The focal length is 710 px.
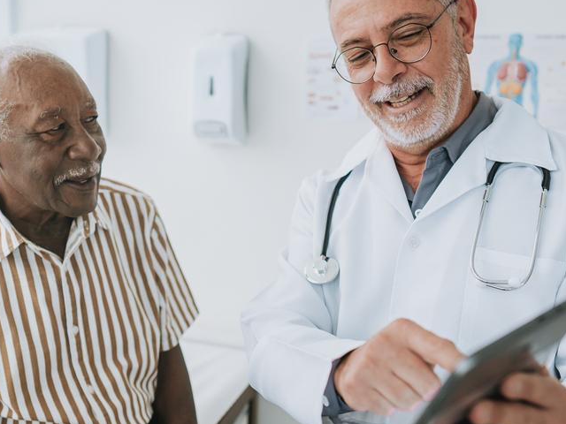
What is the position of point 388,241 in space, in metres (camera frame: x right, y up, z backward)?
(0.19, -0.06, -1.35)

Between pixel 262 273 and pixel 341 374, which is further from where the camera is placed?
pixel 262 273

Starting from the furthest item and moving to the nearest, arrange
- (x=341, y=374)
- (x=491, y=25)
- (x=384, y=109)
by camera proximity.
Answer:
1. (x=491, y=25)
2. (x=384, y=109)
3. (x=341, y=374)

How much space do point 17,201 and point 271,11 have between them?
1097 millimetres

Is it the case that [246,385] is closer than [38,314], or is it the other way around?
[38,314]

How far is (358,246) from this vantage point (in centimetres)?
140

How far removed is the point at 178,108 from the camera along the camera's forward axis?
2225 millimetres

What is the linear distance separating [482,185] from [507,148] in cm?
8

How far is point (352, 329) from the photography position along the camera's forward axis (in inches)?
54.2

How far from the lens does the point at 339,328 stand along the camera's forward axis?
1393 mm

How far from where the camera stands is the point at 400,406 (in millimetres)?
1028

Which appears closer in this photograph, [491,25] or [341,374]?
[341,374]

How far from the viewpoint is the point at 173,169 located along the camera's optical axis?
226cm

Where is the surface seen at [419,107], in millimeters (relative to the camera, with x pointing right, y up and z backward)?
(242, 188, -1328)

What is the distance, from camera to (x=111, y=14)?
223 centimetres

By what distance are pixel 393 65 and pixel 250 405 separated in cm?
128

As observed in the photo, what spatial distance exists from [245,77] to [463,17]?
2.84 feet

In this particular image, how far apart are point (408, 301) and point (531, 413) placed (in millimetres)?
447

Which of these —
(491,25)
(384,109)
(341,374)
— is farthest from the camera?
(491,25)

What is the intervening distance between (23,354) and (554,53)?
153 cm

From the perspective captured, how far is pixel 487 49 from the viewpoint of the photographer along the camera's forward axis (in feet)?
6.52

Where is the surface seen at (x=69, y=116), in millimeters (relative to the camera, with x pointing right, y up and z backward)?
(-396, 179, -1277)

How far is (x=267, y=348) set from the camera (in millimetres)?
1267
